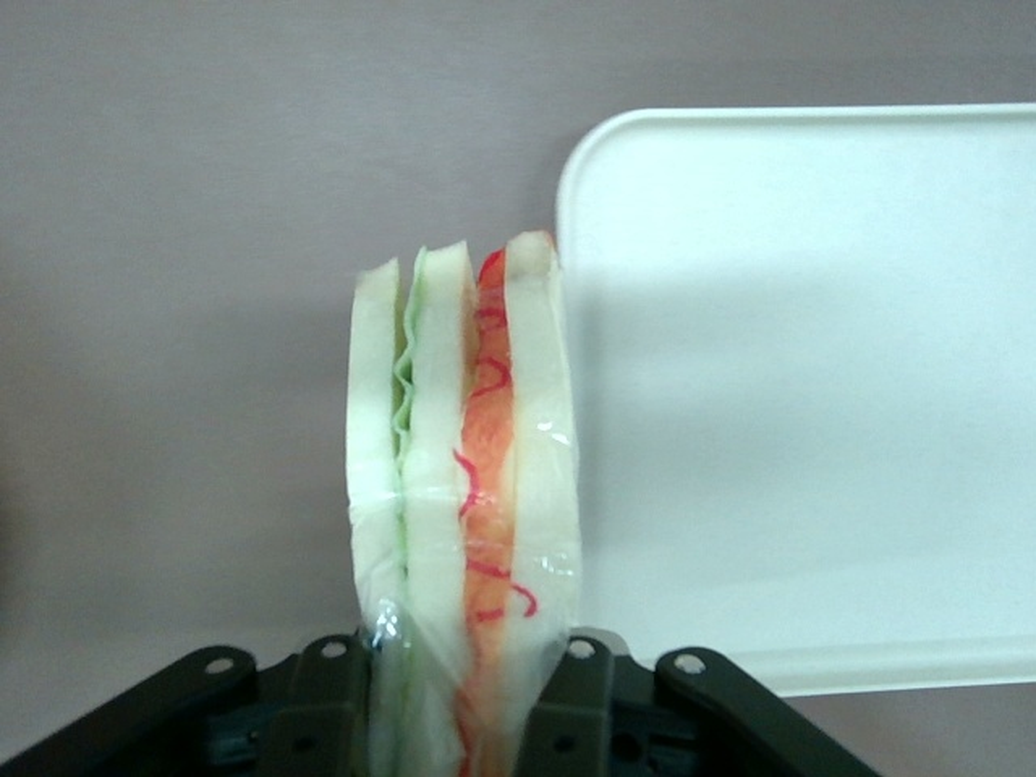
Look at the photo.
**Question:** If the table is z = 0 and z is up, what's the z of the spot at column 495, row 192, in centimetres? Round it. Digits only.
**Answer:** 0

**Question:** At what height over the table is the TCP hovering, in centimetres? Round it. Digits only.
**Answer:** 12

